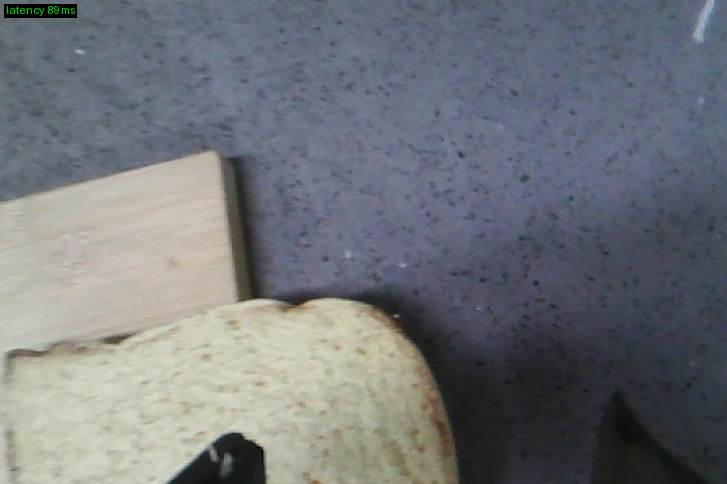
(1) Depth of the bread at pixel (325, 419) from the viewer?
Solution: 21.1 cm.
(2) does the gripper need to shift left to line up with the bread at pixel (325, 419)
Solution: Yes.
